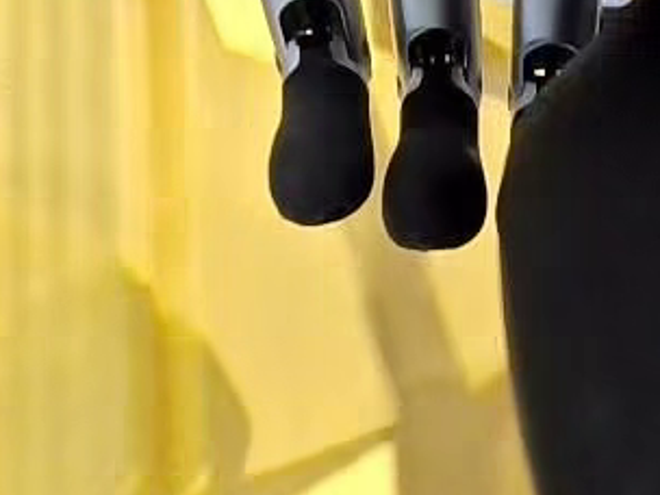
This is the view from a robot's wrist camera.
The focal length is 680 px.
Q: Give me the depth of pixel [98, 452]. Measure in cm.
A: Somewhere near 19.1cm.
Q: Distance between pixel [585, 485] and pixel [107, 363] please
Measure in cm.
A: I'd say 15.4cm.
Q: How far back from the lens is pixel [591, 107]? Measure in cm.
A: Its depth is about 6.3cm.
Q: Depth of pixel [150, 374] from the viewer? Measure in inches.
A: 7.5in, roughly.
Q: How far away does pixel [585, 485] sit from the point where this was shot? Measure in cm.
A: Roughly 5.6cm.
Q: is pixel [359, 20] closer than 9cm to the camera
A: no
